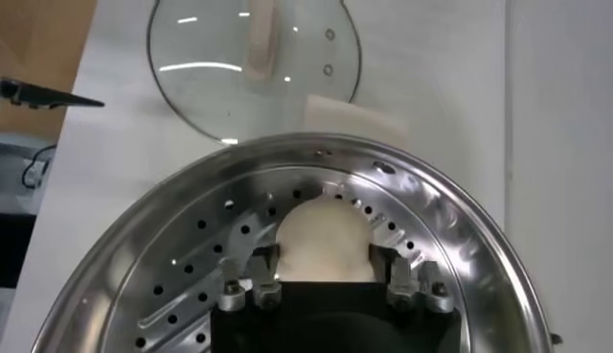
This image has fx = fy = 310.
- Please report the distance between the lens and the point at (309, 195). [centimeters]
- The estimated depth of the point at (309, 195) from the camera is 25.9 centimeters.
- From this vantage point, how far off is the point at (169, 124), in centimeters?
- The distance between the lens and the point at (169, 124) is 38.6 centimeters.
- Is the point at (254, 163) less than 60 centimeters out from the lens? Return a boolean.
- True
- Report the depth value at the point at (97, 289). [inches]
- Relative to the camera, the point at (97, 289) sits at a depth of 8.0 inches.
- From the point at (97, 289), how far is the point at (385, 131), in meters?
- Going straight from the point at (97, 289) to the point at (385, 131) covers 0.367 meters.
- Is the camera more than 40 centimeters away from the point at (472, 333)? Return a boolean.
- False
